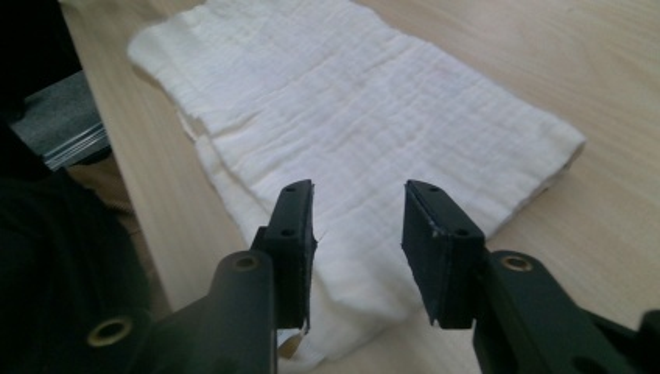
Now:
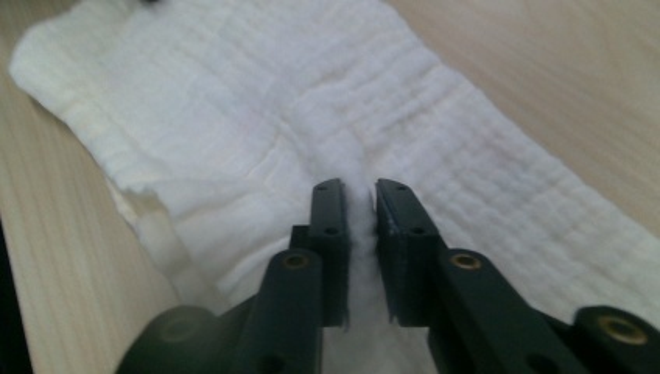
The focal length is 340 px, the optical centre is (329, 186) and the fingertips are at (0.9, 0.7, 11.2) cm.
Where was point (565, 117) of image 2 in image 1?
[560, 110]
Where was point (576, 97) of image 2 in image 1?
[567, 95]
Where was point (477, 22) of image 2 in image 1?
[484, 49]
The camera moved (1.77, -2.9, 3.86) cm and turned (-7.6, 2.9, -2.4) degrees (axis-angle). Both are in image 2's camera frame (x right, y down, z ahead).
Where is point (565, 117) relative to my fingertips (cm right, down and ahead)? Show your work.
In image 1: (560, 110)
Lens distortion: small
Without the rotation = (560, 110) rotated by (7.6, -2.9, 2.4) degrees = (547, 74)
Shift in y = 74 - 117 = -43 px
Pixels from centre = 74 - 186 = -112 px
Depth = (focal length · move down - pixels from centre · move ahead) / shift = (340 · (-2.9) - (-112) · 3.86) / (-43) = (-986 - (-432.32)) / (-43) = -553.68 / (-43) = 12.9 cm
Right of the camera = (x - centre x) · depth / focal length = (565 - 329) · 12.9 / 340 = 9.0 cm
Down from the camera = (y - centre y) · depth / focal length = (117 - 186) · 12.9 / 340 = -2.6 cm
From the fingertips = (right, down, depth) - fingertips = (9.0, -2.6, 12.9) - (0.9, 0.7, 11.2) = (8.1, -3.3, 1.7) cm
Is that point where the fingertips would close? no
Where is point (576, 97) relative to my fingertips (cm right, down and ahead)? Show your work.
In image 1: (567, 95)
Lens distortion: small
Without the rotation = (567, 95) rotated by (7.6, -2.9, 2.4) degrees = (556, 59)
Shift in y = 59 - 97 = -38 px
Pixels from centre = 59 - 186 = -127 px
Depth = (focal length · move down - pixels from centre · move ahead) / shift = (340 · (-2.9) - (-127) · 3.86) / (-38) = (-986 - (-490.22)) / (-38) = -495.78 / (-38) = 13.0 cm
Right of the camera ≈ 9.6 cm
Down from the camera ≈ -3.5 cm
From the fingertips = (right, down, depth) - fingertips = (9.6, -3.5, 13.0) - (0.9, 0.7, 11.2) = (8.7, -4.2, 1.8) cm
Is that point where the fingertips would close? no
